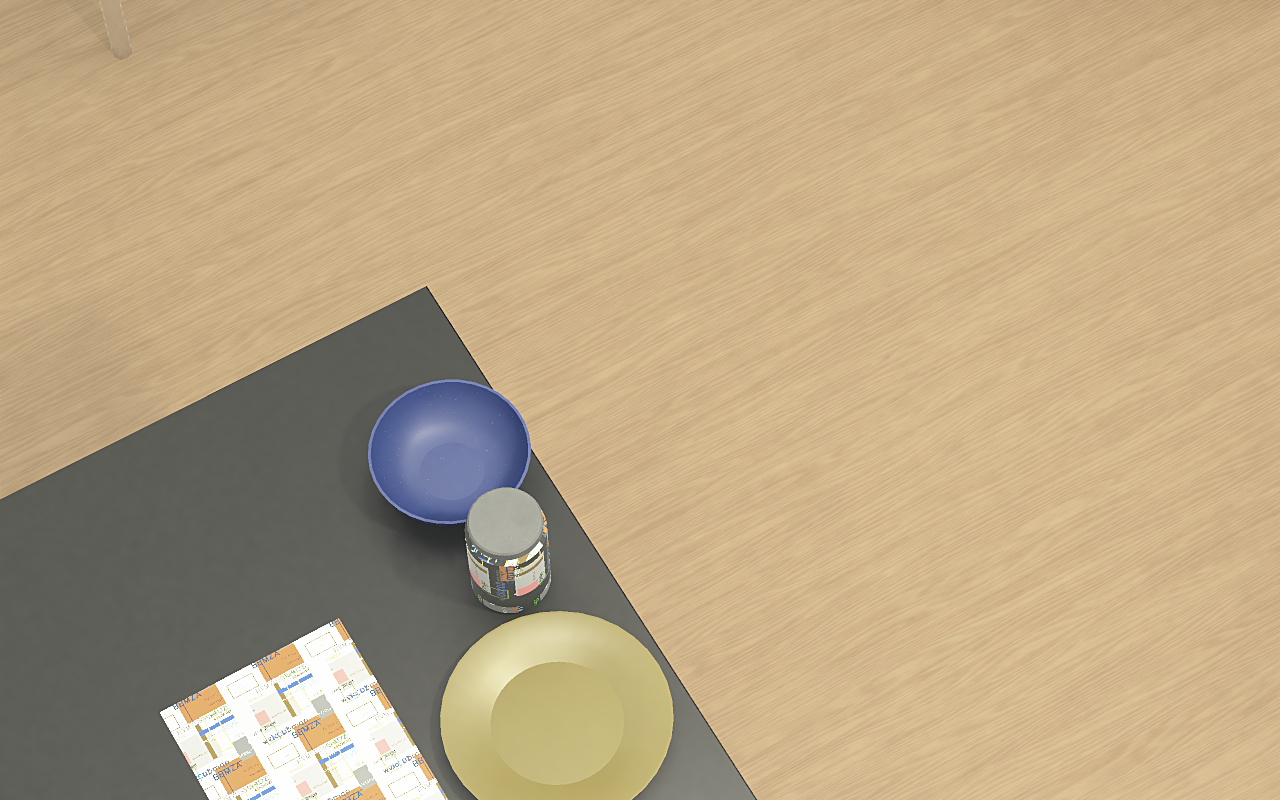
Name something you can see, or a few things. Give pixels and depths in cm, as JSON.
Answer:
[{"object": "jar", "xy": [508, 550], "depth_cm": 359.4}]

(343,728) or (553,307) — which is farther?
(553,307)

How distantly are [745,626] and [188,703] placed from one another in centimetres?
112.6

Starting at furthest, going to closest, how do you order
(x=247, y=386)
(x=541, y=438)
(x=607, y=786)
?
(x=541, y=438), (x=247, y=386), (x=607, y=786)

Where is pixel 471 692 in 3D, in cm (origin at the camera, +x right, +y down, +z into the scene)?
(-17.4, 30.2, 365.7)

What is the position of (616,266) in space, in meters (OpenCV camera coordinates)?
(-0.032, -0.184, 4.881)

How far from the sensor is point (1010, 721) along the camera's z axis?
14.921 feet

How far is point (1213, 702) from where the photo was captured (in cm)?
455.7

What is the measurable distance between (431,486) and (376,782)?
13.44 inches

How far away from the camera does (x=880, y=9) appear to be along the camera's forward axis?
16.666ft

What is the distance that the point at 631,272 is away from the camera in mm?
4876

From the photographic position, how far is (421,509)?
12.329ft

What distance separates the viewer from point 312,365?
3.858m

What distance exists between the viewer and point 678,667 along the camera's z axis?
15.061 feet

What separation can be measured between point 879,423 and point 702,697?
46.7 centimetres

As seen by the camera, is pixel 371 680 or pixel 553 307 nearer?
pixel 371 680

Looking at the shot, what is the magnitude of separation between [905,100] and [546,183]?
0.523 meters

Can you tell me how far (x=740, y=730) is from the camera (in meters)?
4.547
